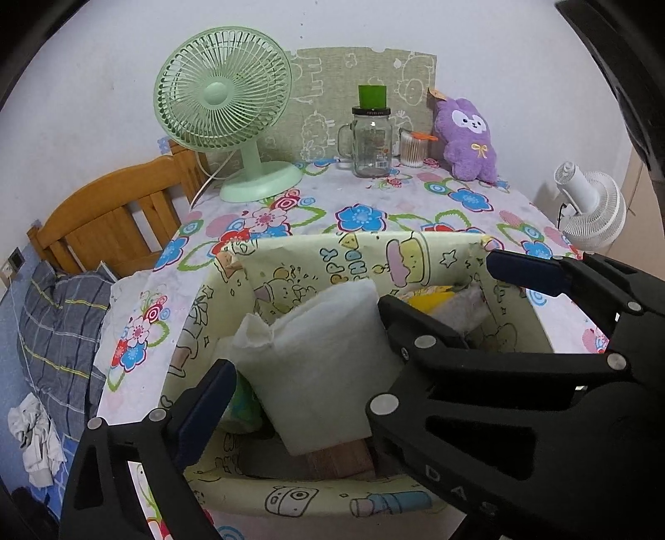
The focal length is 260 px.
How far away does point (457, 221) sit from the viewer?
34.6 centimetres

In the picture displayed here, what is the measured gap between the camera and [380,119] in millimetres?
379

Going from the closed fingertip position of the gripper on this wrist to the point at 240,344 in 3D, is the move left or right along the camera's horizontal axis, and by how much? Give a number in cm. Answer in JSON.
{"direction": "left", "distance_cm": 4.7}

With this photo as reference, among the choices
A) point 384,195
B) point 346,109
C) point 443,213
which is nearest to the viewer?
point 443,213

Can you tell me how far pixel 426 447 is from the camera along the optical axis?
0.154ft

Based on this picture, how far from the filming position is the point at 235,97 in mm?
260

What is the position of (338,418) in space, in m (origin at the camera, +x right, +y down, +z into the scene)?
(0.002, 0.065, 0.118)

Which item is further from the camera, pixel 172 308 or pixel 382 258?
pixel 172 308

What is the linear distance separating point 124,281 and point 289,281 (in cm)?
55.5

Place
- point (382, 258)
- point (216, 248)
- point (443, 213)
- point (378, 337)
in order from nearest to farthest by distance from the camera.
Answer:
1. point (378, 337)
2. point (382, 258)
3. point (216, 248)
4. point (443, 213)

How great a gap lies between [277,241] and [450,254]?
0.387 feet

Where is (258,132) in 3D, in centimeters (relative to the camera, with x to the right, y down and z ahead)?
(-12.1, -25.0, 33.5)

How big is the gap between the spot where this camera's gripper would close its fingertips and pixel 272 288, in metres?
0.084

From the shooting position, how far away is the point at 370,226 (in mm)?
342

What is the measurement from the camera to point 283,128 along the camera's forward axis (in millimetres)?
492

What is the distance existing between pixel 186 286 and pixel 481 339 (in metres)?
0.320

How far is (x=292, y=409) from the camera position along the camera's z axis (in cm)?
12.0

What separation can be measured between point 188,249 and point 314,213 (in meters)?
0.204

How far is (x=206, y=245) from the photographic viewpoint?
0.343 metres

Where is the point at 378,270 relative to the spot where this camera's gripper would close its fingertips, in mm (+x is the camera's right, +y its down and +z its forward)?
(30, -49, 43)

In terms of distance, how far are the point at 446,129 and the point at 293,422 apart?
1.914 feet

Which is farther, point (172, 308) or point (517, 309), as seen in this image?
point (172, 308)

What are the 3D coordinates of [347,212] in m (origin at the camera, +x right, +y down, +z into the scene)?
(0.018, -0.116, 0.371)

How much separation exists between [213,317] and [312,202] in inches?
12.08

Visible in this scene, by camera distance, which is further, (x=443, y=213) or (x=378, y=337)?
(x=443, y=213)

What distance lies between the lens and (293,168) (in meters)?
0.477

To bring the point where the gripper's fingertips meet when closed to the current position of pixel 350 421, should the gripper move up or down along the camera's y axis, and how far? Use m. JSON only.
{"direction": "down", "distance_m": 0.032}
